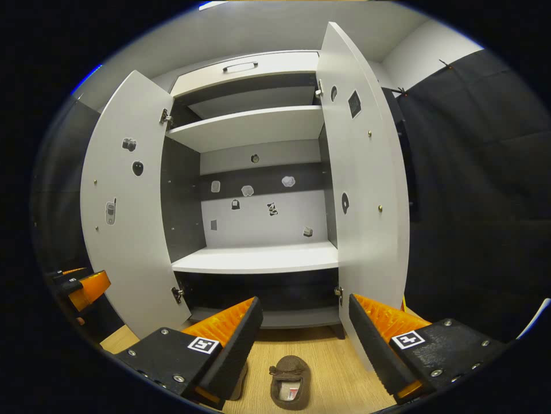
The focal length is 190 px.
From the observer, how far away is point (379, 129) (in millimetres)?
181

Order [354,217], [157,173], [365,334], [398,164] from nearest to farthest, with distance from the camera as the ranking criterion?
[365,334] < [398,164] < [354,217] < [157,173]

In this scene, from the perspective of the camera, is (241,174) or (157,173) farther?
(241,174)

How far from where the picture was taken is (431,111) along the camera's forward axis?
674 millimetres

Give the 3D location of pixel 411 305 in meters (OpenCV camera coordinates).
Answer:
(0.873, 0.746, 0.797)

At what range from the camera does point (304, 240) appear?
2.501 feet

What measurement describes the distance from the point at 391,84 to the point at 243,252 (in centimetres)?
167.9

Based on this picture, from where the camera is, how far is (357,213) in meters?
0.288

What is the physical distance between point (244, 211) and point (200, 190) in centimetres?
24.2

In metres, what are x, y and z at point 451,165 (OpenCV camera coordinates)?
(0.937, -0.270, 0.624)

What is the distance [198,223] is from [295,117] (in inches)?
24.09

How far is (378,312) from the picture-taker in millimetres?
96

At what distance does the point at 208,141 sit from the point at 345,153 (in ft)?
1.863

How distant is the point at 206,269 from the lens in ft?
1.555

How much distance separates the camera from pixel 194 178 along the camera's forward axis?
73.9 centimetres

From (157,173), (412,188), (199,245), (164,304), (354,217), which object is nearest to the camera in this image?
(354,217)

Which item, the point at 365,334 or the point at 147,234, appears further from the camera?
the point at 147,234

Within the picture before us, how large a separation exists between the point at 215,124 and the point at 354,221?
21.12 inches

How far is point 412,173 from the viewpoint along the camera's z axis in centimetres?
89.3

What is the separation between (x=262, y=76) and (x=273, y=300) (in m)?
0.912

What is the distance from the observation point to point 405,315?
3.04 inches

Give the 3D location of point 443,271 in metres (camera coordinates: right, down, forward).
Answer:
(0.936, 0.416, 0.648)

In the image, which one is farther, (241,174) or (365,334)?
(241,174)
